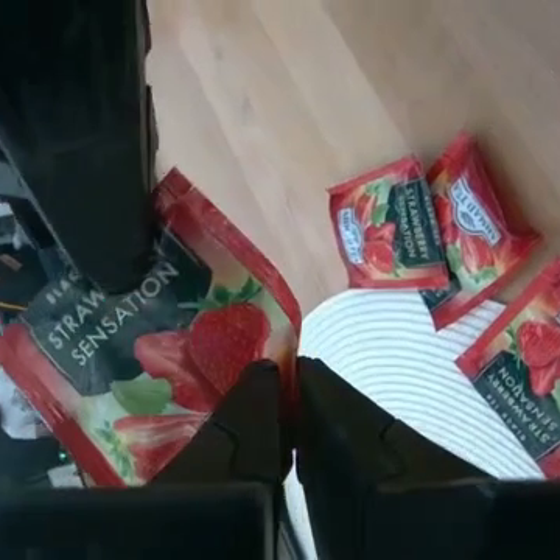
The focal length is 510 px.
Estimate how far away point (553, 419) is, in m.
0.20
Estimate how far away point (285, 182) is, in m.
0.34
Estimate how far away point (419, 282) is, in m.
0.25
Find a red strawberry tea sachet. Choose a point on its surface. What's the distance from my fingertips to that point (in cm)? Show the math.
Where the fingertips would meet: at (278, 373), depth ~ 11.0 cm
Red strawberry tea sachet: at (125, 363), depth ~ 11.1 cm
Ahead = object depth - fingertip depth = 11.1 - 11.0 = 0.1 cm
Right of the fingertips ~ -3.4 cm
Down from the fingertips ~ -0.2 cm
Total distance = sqrt(ahead**2 + right**2 + down**2) = sqrt(0.1**2 + (-3.4)**2 + (-0.2)**2) = 3.4 cm
